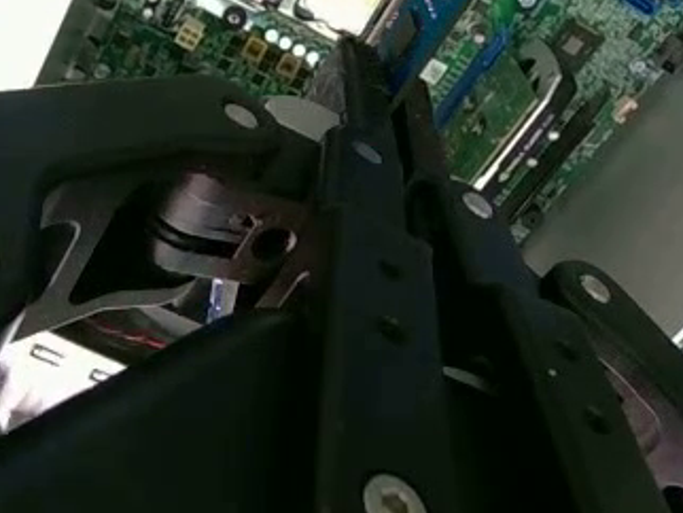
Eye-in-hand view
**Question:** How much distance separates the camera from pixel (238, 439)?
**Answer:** 7.6 cm from the camera.

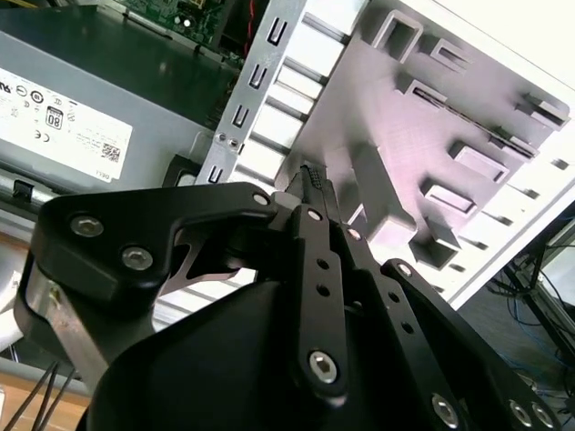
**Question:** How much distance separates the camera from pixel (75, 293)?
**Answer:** 7.4 cm from the camera.

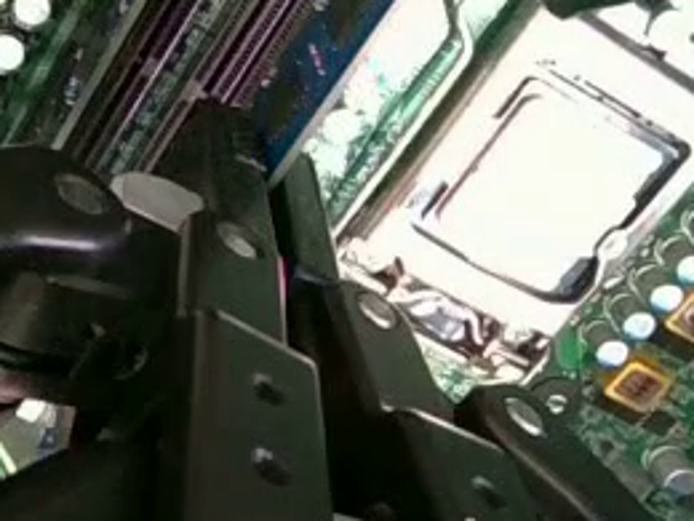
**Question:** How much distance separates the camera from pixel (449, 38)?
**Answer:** 18.4 cm from the camera.

